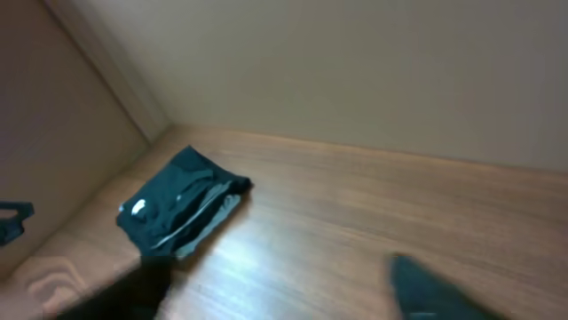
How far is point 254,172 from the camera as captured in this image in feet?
2.552

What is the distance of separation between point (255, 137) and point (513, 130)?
0.627 m

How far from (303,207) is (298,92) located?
0.271 meters

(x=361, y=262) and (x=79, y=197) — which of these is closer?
(x=361, y=262)

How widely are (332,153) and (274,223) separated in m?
0.239

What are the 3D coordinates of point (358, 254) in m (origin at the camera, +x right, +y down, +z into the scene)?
(0.142, 0.177, 0.531)

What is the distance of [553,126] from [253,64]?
58.6cm

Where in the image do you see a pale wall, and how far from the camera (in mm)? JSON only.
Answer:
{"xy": [356, 72], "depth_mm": 570}

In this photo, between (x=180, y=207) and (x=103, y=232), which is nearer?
(x=180, y=207)

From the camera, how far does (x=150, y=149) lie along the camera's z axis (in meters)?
1.029

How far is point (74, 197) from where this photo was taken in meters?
0.887

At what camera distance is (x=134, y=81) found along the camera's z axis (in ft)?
3.200

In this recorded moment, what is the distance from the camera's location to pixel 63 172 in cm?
85.3

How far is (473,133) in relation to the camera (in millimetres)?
548

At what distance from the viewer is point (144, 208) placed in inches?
26.11

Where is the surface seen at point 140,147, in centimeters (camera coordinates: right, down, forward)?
(-51.3, -4.4, 104.7)

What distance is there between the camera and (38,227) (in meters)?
0.818

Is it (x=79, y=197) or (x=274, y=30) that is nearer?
(x=274, y=30)
